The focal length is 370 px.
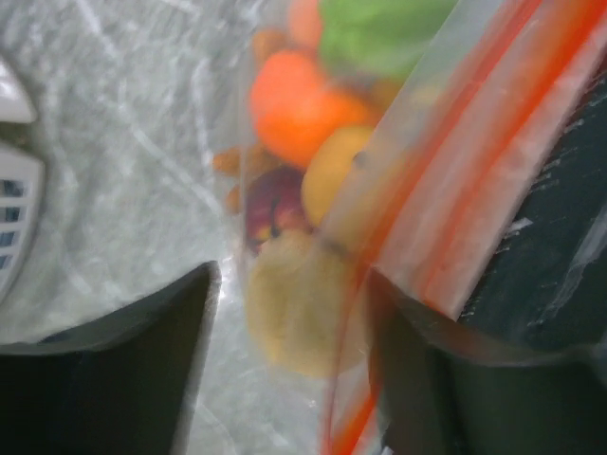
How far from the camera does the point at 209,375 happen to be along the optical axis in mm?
346

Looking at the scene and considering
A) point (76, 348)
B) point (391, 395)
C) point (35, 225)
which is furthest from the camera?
point (35, 225)

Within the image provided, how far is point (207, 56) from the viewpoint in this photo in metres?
0.333

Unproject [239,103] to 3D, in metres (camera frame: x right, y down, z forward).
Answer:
(-0.056, -0.114, 0.334)

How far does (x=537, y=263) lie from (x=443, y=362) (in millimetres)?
321

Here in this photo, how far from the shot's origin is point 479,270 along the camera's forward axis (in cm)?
33.1

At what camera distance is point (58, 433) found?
6.1cm

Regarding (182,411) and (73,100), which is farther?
(73,100)

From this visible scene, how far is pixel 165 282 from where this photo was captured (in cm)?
34.4

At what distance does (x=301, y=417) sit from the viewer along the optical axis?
344mm

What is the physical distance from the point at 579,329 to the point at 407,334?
0.331 meters

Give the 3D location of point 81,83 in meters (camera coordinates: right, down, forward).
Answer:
(-0.204, -0.135, 0.338)

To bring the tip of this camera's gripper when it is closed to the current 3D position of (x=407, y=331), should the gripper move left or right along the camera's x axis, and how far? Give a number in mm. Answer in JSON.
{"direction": "right", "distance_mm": 31}

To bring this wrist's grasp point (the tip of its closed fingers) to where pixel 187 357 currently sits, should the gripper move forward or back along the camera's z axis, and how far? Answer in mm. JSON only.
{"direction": "back", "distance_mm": 33}

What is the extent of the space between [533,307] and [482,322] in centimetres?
4.6

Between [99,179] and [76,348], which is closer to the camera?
[76,348]

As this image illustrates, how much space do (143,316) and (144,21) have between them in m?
0.338

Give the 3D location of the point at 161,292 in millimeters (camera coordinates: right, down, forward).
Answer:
(-40, 18, 106)

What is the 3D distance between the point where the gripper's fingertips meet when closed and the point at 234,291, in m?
0.204

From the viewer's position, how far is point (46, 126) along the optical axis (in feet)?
1.120

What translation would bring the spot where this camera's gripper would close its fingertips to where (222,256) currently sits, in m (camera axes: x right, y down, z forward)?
(-0.067, 0.007, 0.191)

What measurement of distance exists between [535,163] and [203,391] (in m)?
0.367

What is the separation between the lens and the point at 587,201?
1.056 ft

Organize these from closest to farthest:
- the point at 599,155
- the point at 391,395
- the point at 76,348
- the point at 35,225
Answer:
the point at 76,348, the point at 391,395, the point at 599,155, the point at 35,225

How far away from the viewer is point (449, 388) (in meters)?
0.062

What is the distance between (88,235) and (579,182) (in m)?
0.446

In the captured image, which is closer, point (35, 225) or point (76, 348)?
point (76, 348)
